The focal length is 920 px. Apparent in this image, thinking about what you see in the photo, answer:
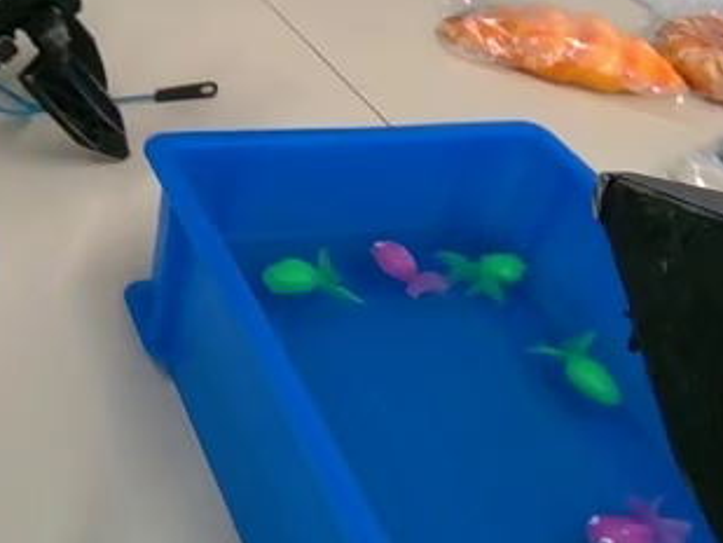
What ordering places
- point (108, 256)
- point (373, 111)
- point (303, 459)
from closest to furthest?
point (303, 459) < point (108, 256) < point (373, 111)

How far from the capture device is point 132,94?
50.1 cm

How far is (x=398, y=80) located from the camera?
61.7 centimetres

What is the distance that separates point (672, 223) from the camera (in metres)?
0.09

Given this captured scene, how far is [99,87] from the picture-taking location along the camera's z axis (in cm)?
41.9

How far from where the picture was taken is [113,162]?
438 millimetres

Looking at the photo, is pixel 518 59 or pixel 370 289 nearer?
pixel 370 289

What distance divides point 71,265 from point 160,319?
0.211 feet

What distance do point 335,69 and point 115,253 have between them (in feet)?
0.89

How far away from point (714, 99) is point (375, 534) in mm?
583

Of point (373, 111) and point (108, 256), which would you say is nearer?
point (108, 256)

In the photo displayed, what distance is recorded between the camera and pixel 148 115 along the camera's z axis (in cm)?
48.6

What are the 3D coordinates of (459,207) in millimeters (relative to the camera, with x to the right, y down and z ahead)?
(43, -30, 427)

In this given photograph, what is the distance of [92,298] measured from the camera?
364 millimetres

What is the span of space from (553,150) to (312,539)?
0.22m

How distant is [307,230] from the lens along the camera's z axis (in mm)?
399

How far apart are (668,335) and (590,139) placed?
55.0 centimetres

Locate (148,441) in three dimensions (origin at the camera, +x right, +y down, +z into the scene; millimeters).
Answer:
(-76, 60, 322)

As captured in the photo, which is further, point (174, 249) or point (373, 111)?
point (373, 111)

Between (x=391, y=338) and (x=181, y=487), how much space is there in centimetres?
11.5

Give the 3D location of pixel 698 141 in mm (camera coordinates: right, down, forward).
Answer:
(228, -90, 654)

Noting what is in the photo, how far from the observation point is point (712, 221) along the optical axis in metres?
0.08

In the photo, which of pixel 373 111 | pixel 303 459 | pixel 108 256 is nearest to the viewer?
pixel 303 459
